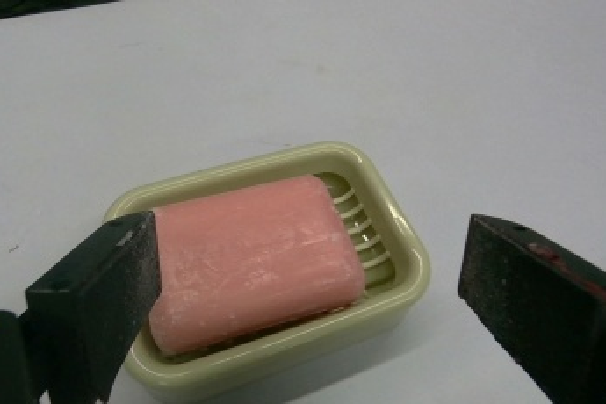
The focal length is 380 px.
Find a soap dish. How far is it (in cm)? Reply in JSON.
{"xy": [183, 380], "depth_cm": 12.5}
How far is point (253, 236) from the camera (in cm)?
13.8
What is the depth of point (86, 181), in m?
0.202
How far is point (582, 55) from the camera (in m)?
0.285
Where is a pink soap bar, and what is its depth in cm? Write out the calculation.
Position in the image: (260, 264)
Endpoints: (229, 191), (264, 328)
Size in pixels = sqrt((264 - 229)^2 + (328 - 191)^2) = 141 px
Physical size: about 5.2 cm
Distance from the camera = focal length * physical size / size in pixels = 380 * 5.2 / 141 = 14.0 cm
